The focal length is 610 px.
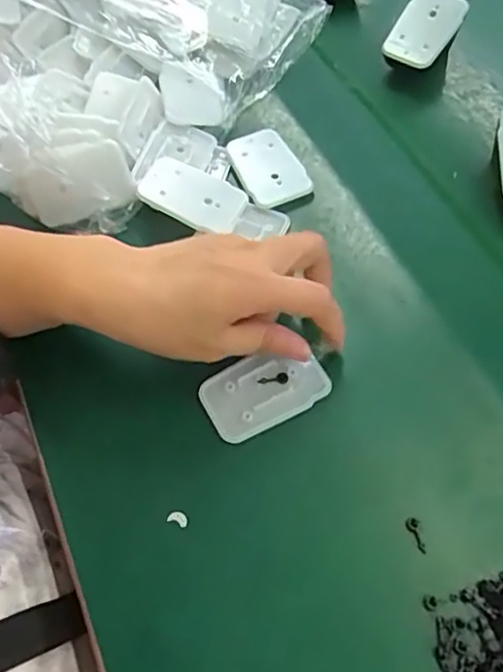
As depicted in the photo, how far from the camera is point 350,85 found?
484 millimetres

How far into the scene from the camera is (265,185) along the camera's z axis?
419mm

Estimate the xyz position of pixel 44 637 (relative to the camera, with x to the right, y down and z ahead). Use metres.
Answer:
(-0.107, 0.155, 0.318)

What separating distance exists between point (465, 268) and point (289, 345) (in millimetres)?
157

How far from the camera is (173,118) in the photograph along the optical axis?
441 millimetres

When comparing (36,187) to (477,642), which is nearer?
(477,642)

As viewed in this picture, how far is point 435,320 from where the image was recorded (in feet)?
1.234

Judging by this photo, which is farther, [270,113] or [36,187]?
[270,113]

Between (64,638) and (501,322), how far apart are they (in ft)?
1.022

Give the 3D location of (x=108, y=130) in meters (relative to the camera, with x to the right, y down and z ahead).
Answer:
(-0.097, -0.139, 0.410)

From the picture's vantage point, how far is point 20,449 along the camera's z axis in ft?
1.428

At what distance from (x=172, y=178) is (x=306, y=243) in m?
0.122

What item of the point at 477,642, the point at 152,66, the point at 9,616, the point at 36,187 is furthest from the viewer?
the point at 152,66

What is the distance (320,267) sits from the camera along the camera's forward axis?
0.342 m

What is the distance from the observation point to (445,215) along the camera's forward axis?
42.8cm

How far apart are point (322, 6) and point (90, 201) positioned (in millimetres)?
243

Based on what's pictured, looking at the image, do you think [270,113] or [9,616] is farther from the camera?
[270,113]

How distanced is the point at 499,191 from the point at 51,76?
330mm

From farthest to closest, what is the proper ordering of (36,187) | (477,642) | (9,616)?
(36,187), (9,616), (477,642)

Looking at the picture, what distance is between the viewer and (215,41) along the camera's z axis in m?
0.458

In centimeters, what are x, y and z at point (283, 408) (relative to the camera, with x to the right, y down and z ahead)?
(1.8, 4.0, 34.0)

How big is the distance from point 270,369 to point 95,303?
0.108m

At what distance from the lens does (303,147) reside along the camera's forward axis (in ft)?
1.469
